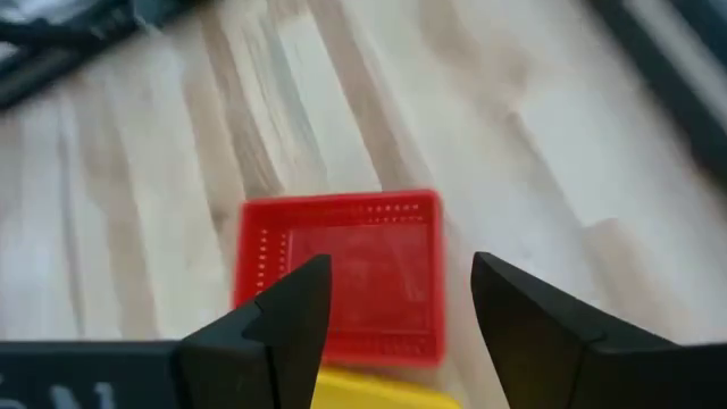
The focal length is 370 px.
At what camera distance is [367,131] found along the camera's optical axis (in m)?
0.34

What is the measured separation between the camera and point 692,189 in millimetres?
257

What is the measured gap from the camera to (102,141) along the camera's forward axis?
434 mm

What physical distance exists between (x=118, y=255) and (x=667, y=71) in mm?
521

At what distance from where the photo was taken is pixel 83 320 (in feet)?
1.25

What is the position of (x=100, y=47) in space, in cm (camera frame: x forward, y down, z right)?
(45.9, -20.1, -33.1)

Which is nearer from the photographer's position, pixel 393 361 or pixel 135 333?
pixel 393 361

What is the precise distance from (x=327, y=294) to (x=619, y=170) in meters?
0.27

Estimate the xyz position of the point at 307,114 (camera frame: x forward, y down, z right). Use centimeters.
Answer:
(36.2, -9.1, -5.5)

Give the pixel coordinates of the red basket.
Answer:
[340,273]

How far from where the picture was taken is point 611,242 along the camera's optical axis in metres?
0.26

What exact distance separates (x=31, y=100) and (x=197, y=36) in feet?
0.87

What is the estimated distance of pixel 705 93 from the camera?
255 millimetres

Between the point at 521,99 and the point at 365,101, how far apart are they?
0.451 ft

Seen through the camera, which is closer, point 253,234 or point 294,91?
point 253,234

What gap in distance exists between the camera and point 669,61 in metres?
0.27

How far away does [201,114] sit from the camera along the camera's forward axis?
400mm

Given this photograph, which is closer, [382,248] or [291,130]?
[382,248]
